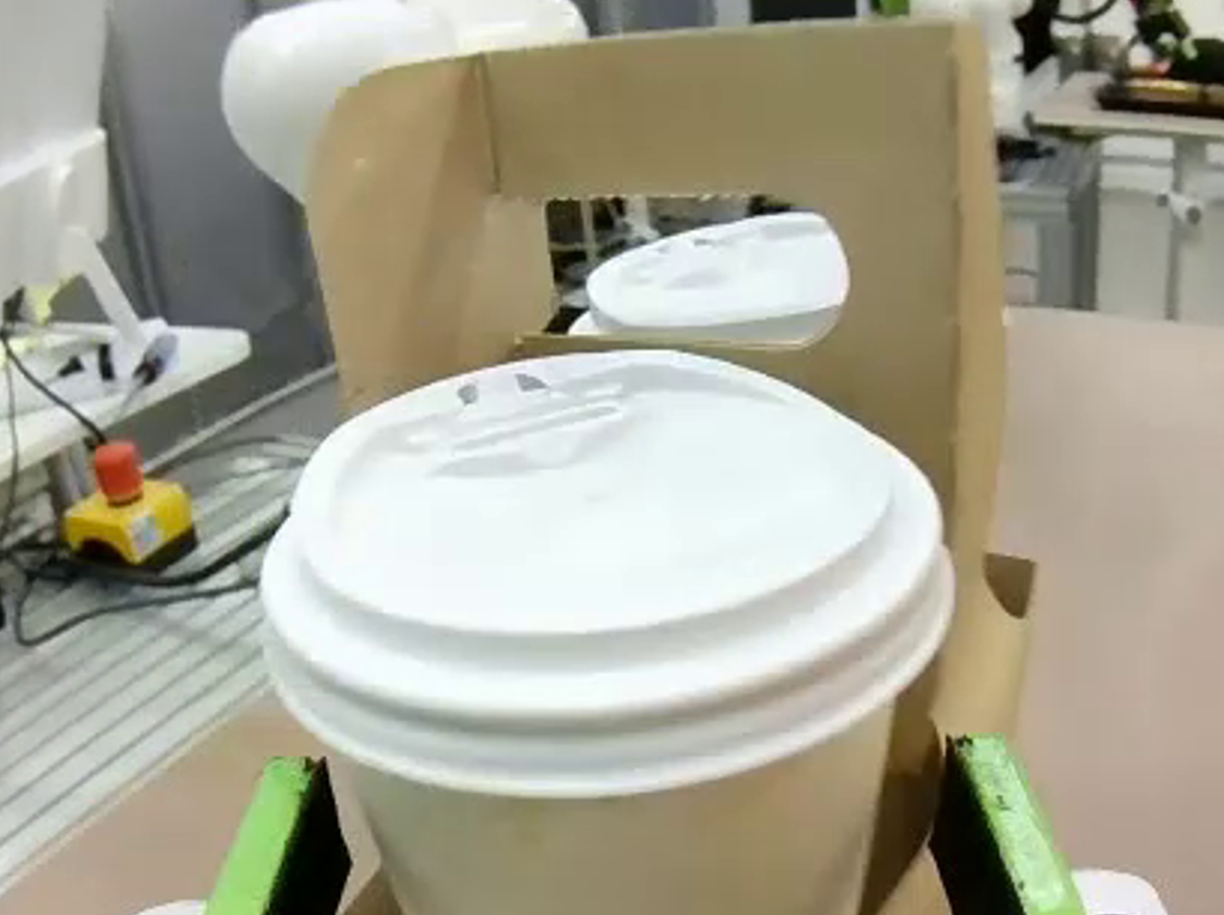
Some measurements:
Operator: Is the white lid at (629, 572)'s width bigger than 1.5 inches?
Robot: Yes
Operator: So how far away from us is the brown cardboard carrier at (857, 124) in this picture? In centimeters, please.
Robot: 16.4 centimeters
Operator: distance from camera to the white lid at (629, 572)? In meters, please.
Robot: 0.108 meters
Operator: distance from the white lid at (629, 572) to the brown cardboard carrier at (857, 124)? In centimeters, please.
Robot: 9.5 centimeters
